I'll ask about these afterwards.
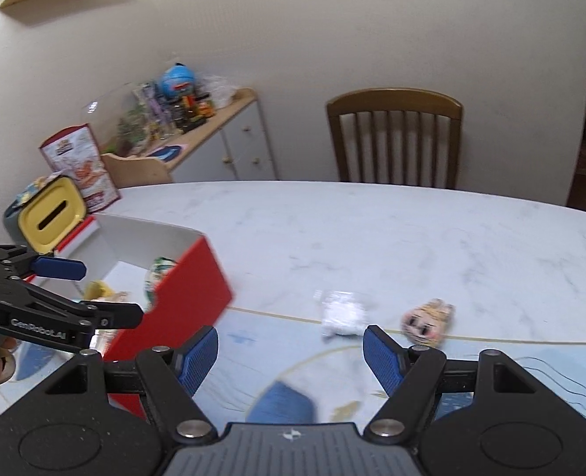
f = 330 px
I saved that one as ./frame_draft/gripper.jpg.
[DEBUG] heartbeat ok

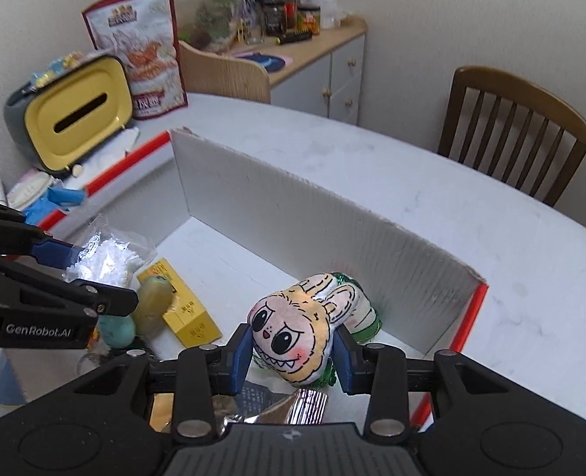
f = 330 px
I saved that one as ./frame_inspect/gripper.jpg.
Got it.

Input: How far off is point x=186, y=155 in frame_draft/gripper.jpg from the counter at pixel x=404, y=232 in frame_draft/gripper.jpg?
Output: ~61.5cm
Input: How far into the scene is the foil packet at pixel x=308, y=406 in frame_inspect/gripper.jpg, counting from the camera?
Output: ~12.7cm
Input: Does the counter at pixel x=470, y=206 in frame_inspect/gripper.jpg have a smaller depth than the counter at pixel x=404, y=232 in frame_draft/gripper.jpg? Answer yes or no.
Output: Yes
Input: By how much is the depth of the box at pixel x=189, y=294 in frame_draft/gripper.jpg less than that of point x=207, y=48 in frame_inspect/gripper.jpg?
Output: 26.8cm
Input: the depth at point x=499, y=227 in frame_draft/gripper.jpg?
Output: ~43.1cm
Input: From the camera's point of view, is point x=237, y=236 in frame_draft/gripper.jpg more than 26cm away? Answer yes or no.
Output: Yes
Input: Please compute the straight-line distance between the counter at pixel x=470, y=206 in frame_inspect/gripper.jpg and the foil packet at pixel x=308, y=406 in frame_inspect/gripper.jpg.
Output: ~33.1cm
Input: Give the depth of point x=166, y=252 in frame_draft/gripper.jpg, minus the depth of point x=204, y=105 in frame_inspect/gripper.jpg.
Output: -8.7cm
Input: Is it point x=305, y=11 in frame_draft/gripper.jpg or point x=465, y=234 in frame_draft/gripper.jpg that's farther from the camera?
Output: Point x=305, y=11 in frame_draft/gripper.jpg
